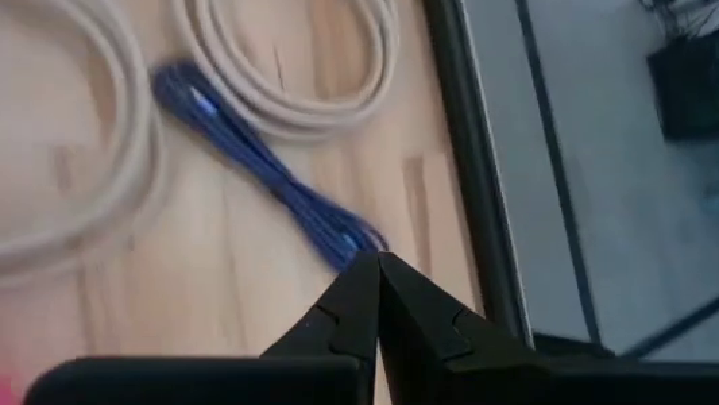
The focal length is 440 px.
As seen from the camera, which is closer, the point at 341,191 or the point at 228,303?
the point at 228,303

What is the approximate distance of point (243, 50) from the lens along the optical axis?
249 mm

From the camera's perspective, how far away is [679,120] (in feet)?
7.617

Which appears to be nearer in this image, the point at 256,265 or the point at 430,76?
the point at 256,265

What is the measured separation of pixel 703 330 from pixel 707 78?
124.8 cm

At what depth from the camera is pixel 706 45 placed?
222.1 centimetres

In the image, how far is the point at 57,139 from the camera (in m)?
0.195

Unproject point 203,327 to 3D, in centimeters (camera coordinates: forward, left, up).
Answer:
(22.0, 8.0, -6.3)

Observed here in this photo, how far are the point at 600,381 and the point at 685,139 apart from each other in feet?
9.523

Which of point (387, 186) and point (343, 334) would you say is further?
point (387, 186)

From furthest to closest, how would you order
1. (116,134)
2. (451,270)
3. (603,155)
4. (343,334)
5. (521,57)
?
(603,155)
(521,57)
(451,270)
(116,134)
(343,334)

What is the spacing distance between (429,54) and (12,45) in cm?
25.3

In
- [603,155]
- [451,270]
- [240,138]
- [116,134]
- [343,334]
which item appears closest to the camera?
[343,334]

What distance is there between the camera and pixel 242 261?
23.4 centimetres

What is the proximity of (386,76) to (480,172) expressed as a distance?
9.8 cm

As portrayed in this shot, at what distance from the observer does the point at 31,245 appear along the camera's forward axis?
185 millimetres

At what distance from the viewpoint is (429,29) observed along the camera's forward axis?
32.6cm

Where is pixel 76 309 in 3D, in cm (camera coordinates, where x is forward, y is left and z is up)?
(19.1, 12.9, -4.9)

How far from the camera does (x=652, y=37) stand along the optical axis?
243.9 centimetres

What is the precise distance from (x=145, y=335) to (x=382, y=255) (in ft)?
0.514

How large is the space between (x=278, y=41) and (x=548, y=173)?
5.776 feet

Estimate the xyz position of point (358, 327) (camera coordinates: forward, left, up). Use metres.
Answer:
(0.068, 0.000, -0.019)

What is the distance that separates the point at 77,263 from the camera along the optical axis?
0.635 feet
